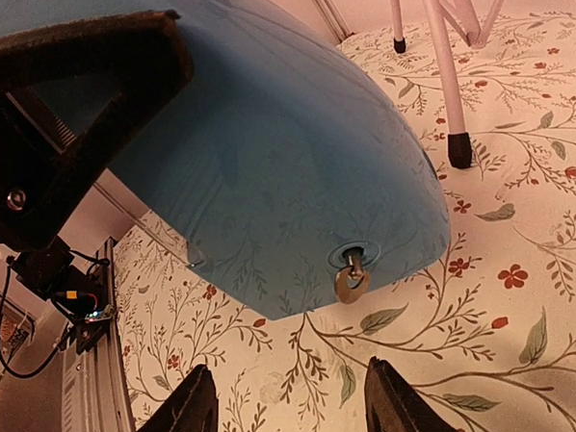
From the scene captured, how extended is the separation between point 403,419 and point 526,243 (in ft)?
0.51

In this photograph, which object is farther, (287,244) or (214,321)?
(214,321)

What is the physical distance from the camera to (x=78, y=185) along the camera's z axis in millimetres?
73

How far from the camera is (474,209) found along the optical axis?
0.661 feet

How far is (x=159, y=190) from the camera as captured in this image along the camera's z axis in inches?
3.69

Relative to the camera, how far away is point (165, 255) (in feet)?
1.36

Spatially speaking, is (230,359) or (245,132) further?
(230,359)

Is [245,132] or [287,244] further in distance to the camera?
[287,244]

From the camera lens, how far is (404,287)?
19.6 cm

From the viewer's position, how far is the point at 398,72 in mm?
411

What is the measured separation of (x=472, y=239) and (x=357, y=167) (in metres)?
0.14

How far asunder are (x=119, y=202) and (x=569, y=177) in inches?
28.07

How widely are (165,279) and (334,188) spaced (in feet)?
1.07

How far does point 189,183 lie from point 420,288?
0.511ft

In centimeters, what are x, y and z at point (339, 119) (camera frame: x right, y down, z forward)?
(1.4, -2.7, 8.8)

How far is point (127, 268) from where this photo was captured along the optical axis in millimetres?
460

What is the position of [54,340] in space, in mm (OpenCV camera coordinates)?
(-411, 221, 449)

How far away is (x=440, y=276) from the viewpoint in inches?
7.29

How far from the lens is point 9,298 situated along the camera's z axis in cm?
53.8

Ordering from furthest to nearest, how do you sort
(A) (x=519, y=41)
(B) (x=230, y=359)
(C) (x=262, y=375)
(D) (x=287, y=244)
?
(A) (x=519, y=41) → (B) (x=230, y=359) → (C) (x=262, y=375) → (D) (x=287, y=244)

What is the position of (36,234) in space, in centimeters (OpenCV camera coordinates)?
(-7.5, 0.6, 7.7)

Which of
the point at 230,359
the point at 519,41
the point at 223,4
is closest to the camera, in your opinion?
the point at 223,4

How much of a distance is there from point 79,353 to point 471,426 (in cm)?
44.7
